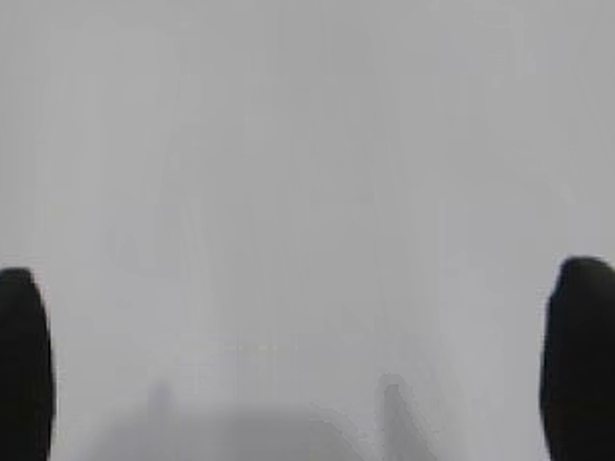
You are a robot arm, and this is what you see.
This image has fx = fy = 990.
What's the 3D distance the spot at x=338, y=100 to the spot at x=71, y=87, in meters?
Approximately 0.087 m.
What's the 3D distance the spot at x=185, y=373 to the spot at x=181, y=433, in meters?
Approximately 0.016 m.
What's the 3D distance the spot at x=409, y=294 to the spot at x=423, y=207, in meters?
Approximately 0.029 m.
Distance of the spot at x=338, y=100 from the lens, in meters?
Approximately 0.317 m.
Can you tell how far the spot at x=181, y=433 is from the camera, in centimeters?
Approximately 26.3 cm.
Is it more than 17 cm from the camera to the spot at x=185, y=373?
Yep.
